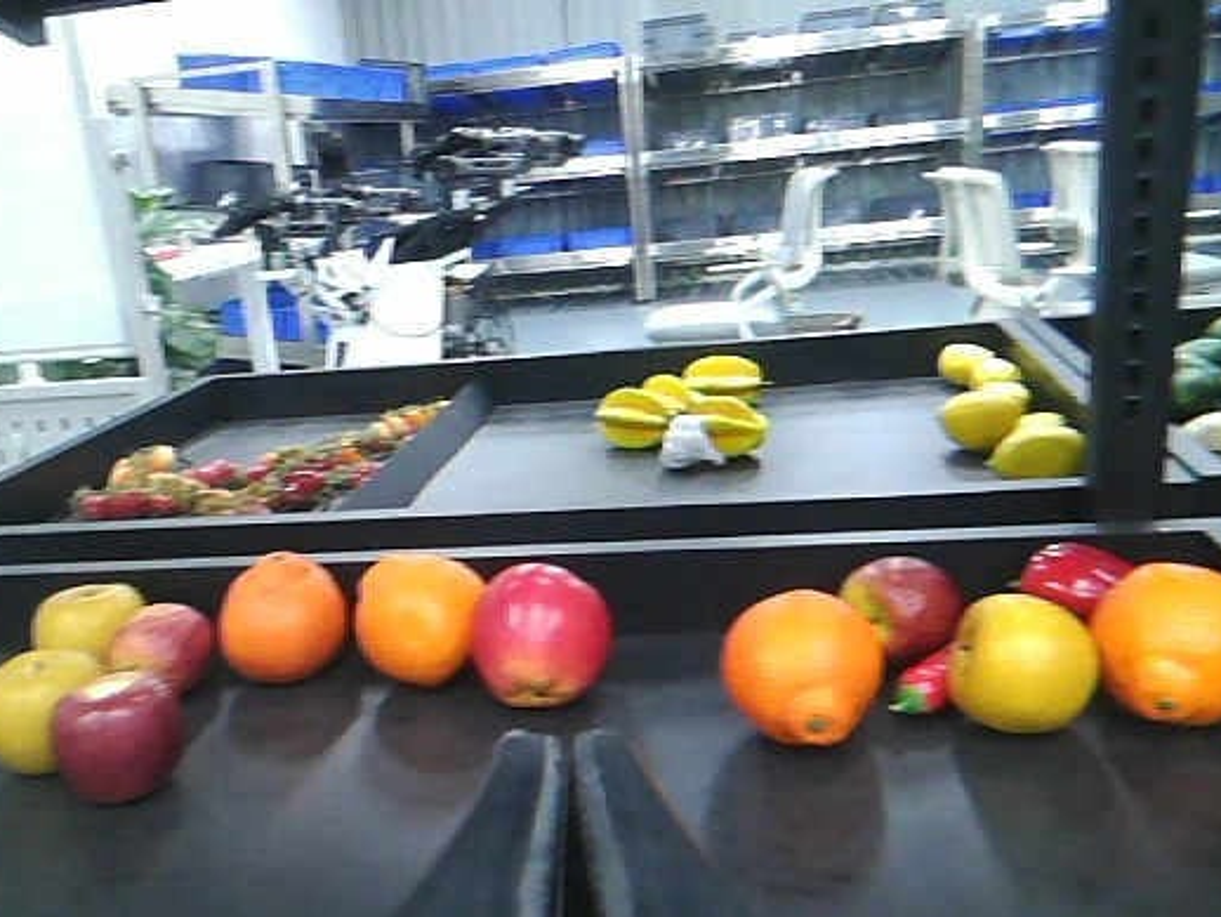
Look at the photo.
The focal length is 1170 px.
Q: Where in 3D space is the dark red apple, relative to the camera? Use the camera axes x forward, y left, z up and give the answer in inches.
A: (27.4, 10.2, -4.6)
